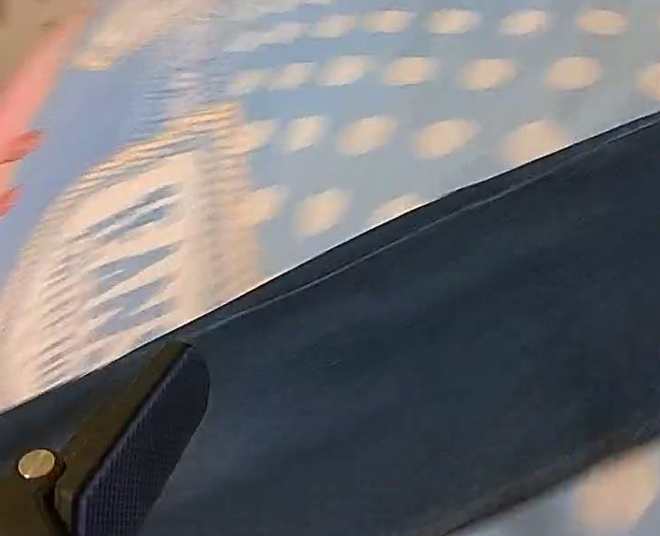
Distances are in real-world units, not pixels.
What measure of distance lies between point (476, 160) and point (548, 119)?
0.158ft

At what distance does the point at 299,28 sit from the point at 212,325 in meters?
0.304

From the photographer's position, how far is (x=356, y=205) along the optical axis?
1.064 ft

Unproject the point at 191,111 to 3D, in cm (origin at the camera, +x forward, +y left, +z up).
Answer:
(50.3, 13.6, 14.5)

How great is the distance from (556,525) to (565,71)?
25.4cm

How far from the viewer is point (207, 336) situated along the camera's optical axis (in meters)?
0.334

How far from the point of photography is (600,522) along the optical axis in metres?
0.171

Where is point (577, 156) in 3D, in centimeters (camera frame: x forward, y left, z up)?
(26.0, -12.7, 5.6)

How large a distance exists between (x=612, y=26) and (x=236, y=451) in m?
0.340

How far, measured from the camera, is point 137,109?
574 mm

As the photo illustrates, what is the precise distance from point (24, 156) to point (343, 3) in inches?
19.89

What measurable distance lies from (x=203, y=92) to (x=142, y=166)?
9.4 cm

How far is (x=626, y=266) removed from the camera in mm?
217

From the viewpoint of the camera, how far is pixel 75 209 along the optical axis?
0.522 metres

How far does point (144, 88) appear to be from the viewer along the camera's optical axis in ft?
1.970

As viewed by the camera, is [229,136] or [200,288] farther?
[229,136]

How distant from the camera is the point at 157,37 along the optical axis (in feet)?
2.265

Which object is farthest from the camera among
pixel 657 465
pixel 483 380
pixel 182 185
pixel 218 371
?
pixel 182 185

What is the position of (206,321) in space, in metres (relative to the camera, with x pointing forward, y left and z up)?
(0.343, 0.078, -0.035)

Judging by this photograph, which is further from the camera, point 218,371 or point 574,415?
point 218,371

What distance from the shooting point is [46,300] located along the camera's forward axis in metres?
0.462

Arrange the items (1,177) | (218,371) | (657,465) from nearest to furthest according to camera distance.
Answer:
(657,465) → (218,371) → (1,177)

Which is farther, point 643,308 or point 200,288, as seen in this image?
point 200,288
